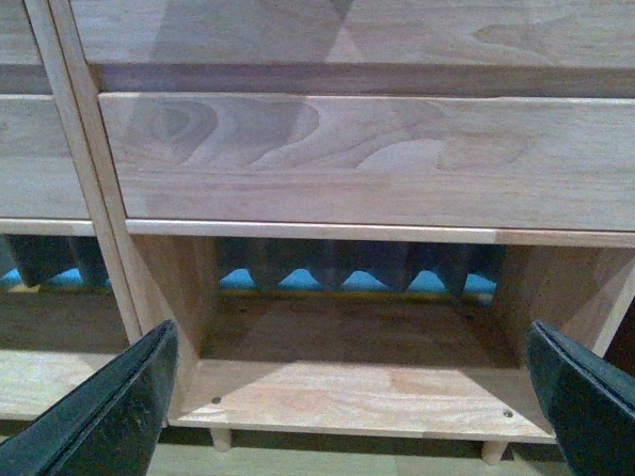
How long would a straight line from the surface at column 68, row 428 to the surface at column 493, row 314 be (millimeters)? Answer in a sentence. Answer: The real-world distance between the surface at column 68, row 428 and the surface at column 493, row 314 is approximately 895 mm.
distance camera the surface at column 616, row 303
In millimeters, please. Answer in a sentence. Answer: In camera coordinates, the surface at column 616, row 303 has a depth of 505 mm.
What's the camera depth reading for the surface at column 397, row 210 (millimeters)? Answer in a sentence. Answer: As far as I can tell, the surface at column 397, row 210 is 449 mm from the camera.
What distance is the surface at column 68, row 428 from the camera at (millimeters)? Answer in a sentence. Answer: The distance from the camera to the surface at column 68, row 428 comes out to 65 mm.
Quick one: depth of the surface at column 127, row 60 (millimeters)? Answer in a sentence. Answer: The range from the camera to the surface at column 127, row 60 is 376 mm.
Does the surface at column 493, row 314 lie beyond 1000 mm of the camera? (yes/no) Answer: no
The surface at column 89, row 225 — depth (millimeters)? Answer in a sentence. Answer: The estimated depth of the surface at column 89, row 225 from the camera is 481 mm.
